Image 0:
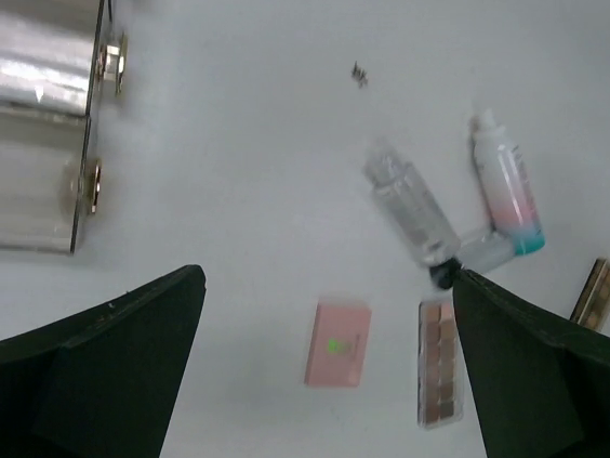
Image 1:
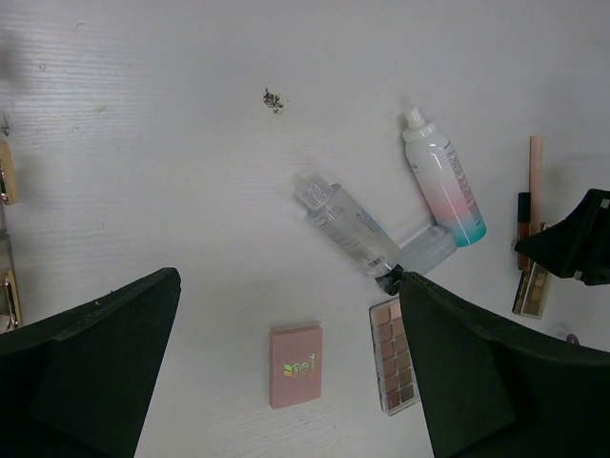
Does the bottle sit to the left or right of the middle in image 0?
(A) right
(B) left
A
